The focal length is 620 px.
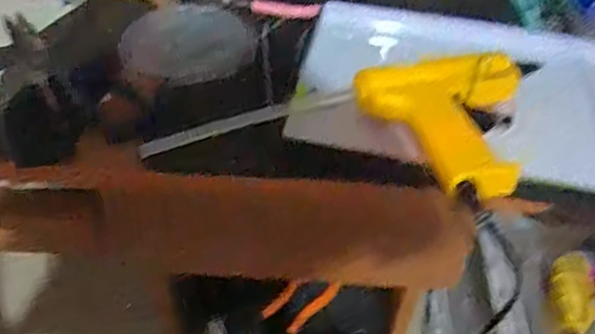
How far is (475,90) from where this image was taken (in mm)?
407

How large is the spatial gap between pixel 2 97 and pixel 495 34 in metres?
0.373

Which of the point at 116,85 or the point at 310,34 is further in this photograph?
the point at 310,34

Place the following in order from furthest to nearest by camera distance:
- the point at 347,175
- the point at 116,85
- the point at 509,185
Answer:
the point at 116,85, the point at 347,175, the point at 509,185

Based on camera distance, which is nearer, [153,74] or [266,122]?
[266,122]

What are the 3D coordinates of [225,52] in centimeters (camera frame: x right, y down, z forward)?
(-5.3, -8.5, 45.6)

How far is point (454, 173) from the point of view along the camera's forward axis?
0.332 m

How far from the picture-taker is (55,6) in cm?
51.3

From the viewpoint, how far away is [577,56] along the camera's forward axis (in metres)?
0.486

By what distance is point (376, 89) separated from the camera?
1.294 feet

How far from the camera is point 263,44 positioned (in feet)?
1.548

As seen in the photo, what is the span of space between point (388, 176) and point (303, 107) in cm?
7.3

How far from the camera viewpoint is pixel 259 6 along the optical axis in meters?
0.517

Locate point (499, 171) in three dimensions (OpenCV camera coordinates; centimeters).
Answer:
(11.0, 0.2, 33.4)

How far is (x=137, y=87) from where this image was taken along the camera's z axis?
0.434 m

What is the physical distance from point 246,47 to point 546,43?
0.241 m

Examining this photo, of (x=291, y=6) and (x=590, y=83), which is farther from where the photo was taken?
(x=291, y=6)

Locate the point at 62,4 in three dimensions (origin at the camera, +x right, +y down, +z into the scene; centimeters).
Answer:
(-19.8, -13.8, 51.9)

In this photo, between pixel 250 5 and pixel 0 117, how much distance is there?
8.60 inches

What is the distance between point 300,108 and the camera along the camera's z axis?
0.403 m

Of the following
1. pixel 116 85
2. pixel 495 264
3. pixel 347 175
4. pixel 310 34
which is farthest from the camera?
pixel 495 264

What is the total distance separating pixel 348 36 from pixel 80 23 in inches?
8.54

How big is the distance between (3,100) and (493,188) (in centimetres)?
32.3
